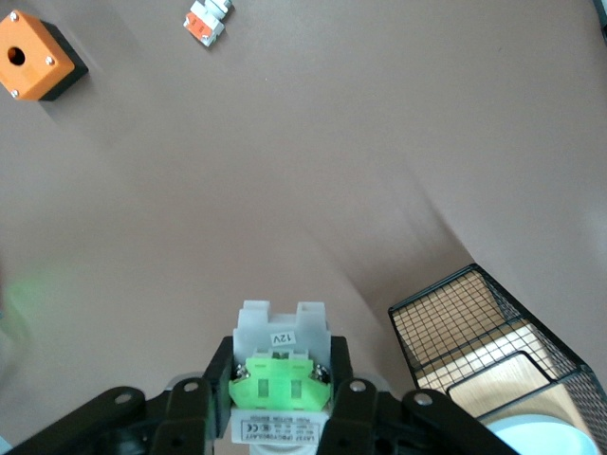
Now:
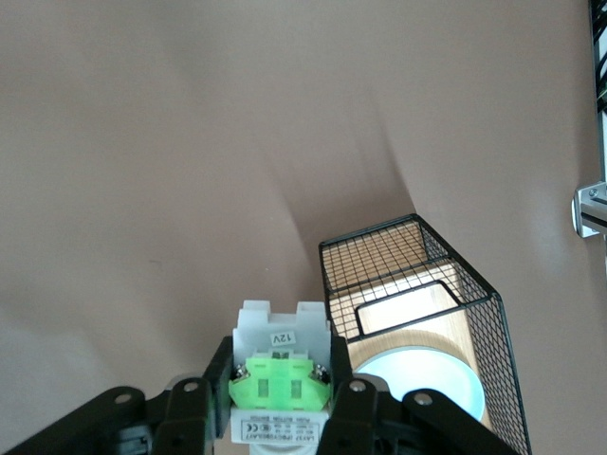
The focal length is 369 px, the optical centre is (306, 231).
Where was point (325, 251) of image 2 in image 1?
[396, 318]
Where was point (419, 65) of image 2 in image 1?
[448, 132]
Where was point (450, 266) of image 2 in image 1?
[528, 330]
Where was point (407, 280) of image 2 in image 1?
[488, 350]
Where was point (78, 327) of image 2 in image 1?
hidden
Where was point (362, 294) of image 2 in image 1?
[448, 371]
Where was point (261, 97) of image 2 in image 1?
[307, 195]
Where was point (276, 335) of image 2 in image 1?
moved
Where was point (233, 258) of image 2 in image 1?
hidden
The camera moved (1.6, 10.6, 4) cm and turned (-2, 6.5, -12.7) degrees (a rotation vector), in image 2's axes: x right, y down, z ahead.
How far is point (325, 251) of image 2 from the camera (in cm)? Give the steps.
Match in image 1: (396, 318)
Lens distortion: small
Corrected for the turn = (396, 318) rotated by (2, -6.5, 12.7) degrees = (333, 316)
Disparity in y = 316 − 251 = 65 px
Pixels from centre = 316 − 231 = 85 px
Depth = (focal length × move down − pixels from centre × move ahead) ÷ disparity = (369 × 10.6 − 85 × 4) ÷ 65 = (3911.4 − 340) ÷ 65 = 3571.4 ÷ 65 = 54.9 cm
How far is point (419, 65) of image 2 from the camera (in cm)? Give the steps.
Match in image 1: (448, 132)
Lens distortion: small
Corrected for the turn = (448, 132) rotated by (2, -6.5, 12.7) degrees = (422, 151)
Disparity in y = 151 − 65 = 86 px
Pixels from centre = 151 − 231 = -80 px
Depth = (focal length × move down − pixels from centre × move ahead) ÷ disparity = (369 × 10.6 − (-80) × 4) ÷ 86 = (3911.4 − (-320)) ÷ 86 = 4231.4 ÷ 86 = 49.2 cm
